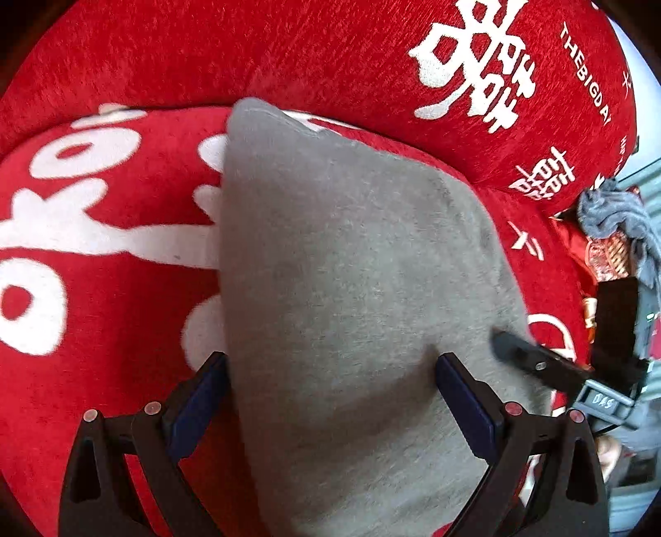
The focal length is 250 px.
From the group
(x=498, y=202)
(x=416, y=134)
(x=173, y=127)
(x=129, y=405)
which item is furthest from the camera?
(x=498, y=202)

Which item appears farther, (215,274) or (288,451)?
(215,274)

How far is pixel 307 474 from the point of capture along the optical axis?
8.4 centimetres

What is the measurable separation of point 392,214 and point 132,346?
16.4cm

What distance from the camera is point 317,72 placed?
6.02 inches

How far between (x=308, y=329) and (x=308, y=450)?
0.053m

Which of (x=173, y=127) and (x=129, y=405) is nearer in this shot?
(x=129, y=405)

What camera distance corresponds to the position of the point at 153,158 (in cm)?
13.5

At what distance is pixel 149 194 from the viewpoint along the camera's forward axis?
124mm

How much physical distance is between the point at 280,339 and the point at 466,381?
0.262 feet

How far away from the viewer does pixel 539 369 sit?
0.381ft

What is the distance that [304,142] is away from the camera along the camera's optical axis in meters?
0.152

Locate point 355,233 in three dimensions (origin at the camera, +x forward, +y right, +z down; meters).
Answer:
(0.131, 0.012, -0.026)

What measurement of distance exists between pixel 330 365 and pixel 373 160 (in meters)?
0.146

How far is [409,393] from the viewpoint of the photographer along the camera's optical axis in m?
0.109

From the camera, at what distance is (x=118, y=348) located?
8.9 cm

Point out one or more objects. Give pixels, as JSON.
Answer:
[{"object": "crumpled grey-blue cloth", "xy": [620, 215]}]

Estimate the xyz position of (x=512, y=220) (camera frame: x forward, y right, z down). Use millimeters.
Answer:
(372, 328, -114)
